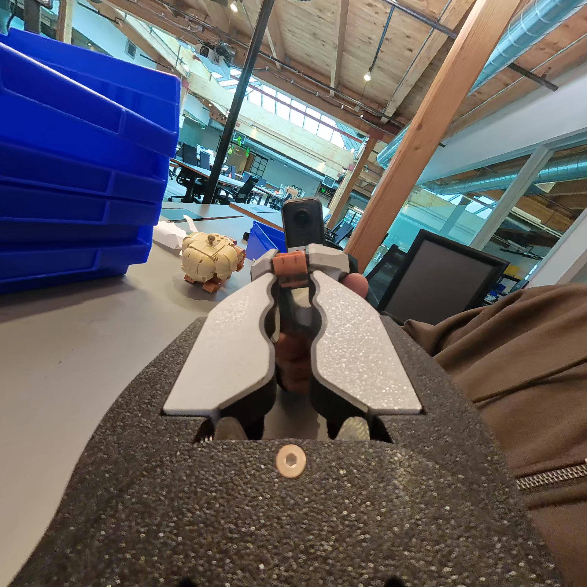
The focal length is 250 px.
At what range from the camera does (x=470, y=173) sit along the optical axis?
14.088 feet

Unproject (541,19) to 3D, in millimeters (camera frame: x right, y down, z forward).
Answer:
(1598, -1763, 1586)

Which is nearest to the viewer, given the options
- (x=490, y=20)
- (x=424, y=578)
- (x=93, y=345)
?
(x=424, y=578)

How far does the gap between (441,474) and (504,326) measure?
0.316 m

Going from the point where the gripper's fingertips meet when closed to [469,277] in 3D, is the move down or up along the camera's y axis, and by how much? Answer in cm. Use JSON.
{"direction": "up", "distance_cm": 3.6}

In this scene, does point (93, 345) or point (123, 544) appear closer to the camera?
point (123, 544)

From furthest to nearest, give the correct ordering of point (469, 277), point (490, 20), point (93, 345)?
1. point (490, 20)
2. point (469, 277)
3. point (93, 345)

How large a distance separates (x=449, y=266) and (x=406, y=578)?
0.841 meters

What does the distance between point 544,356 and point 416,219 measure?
5319 mm

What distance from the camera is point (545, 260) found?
1.780 m

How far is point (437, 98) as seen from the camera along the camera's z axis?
4.470 feet

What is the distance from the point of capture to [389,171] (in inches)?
59.70

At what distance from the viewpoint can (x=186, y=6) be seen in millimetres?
4626

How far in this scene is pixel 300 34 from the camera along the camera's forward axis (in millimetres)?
4091

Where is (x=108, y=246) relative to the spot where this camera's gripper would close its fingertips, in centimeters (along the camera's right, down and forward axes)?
(-19.0, -3.9, 11.0)

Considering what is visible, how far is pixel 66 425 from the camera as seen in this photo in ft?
0.491

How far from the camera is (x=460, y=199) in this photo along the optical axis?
4.365 meters

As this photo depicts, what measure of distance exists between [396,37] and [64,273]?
197.42 inches

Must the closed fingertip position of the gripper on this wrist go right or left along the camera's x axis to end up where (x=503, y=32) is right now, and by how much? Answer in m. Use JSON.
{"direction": "right", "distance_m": 1.069}

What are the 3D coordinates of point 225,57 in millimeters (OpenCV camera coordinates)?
(-1289, -4455, 4646)

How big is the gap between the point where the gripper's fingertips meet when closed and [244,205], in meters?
1.952

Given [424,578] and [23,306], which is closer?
[424,578]

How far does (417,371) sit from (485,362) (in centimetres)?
23.3

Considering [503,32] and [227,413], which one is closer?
[227,413]

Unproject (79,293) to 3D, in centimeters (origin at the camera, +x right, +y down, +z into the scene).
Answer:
(-21.8, 0.0, 25.1)

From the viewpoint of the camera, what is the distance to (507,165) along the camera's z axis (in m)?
3.479

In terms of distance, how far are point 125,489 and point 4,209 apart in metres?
0.227
